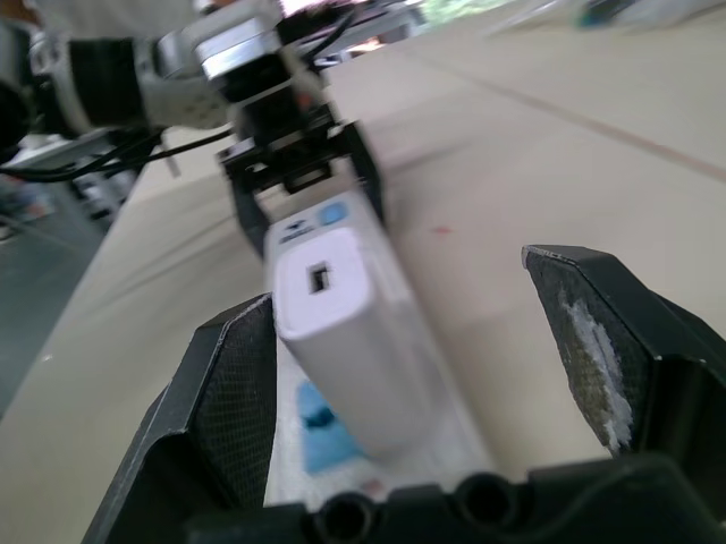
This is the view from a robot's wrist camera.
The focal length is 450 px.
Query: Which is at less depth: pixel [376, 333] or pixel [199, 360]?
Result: pixel [199, 360]
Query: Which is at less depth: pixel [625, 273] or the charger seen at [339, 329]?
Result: pixel [625, 273]
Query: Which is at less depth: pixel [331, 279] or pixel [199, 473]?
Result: pixel [199, 473]
